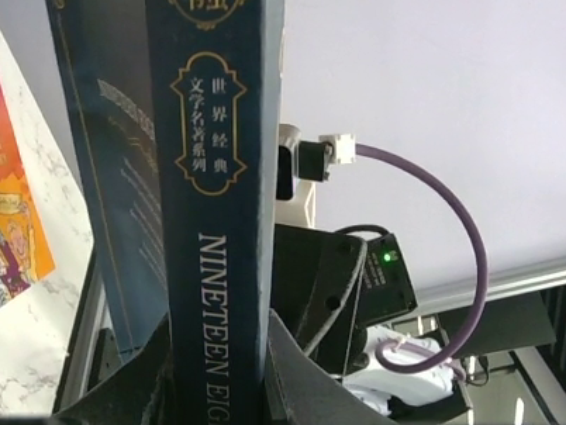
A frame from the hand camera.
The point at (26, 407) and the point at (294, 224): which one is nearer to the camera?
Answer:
the point at (294, 224)
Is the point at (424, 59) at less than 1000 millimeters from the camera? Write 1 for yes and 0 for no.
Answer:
1
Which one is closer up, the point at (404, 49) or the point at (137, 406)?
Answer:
the point at (137, 406)
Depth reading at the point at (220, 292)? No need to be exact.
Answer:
80 millimeters
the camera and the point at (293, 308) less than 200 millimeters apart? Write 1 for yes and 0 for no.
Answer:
0
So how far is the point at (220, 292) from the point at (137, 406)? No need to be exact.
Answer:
21 millimeters
